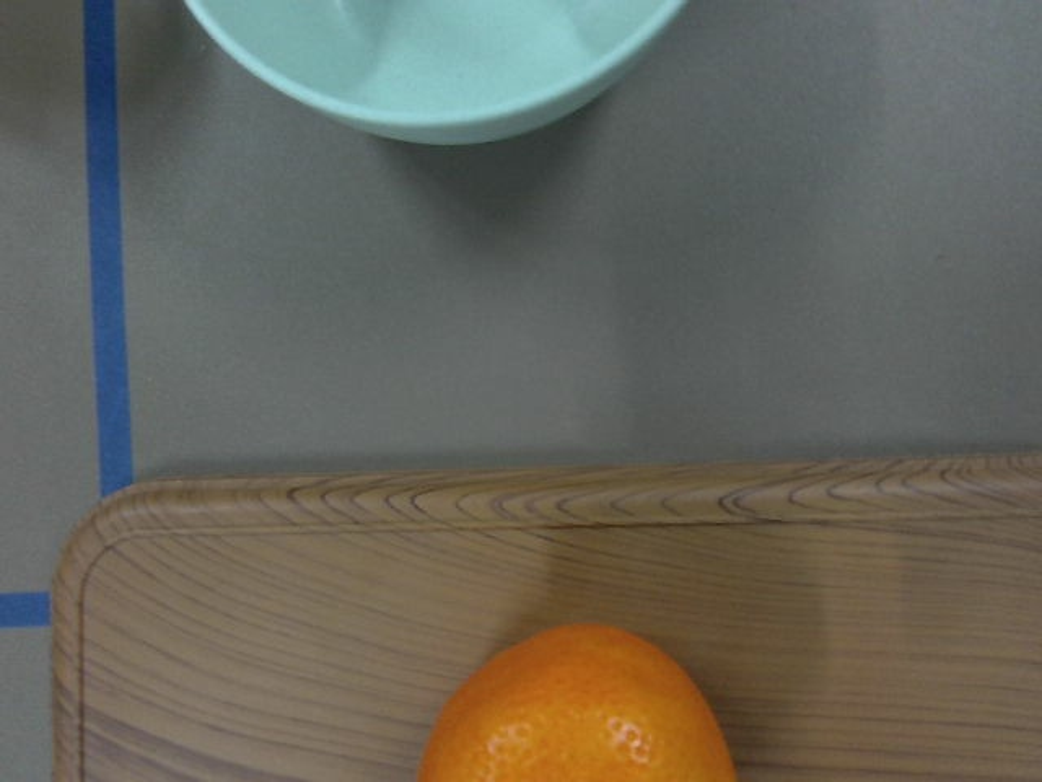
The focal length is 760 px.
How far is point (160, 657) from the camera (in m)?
0.205
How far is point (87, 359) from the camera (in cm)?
22.5
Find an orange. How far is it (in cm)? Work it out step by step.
Location: (583, 701)
Endpoints: (446, 702), (705, 702)
Span in pixels = 705 − 446 = 259 px
Real span ≈ 5.7 cm
Depth = focal length × real span / span in pixels = 760 × 5.7 / 259 = 16.7 cm
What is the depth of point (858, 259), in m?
0.209
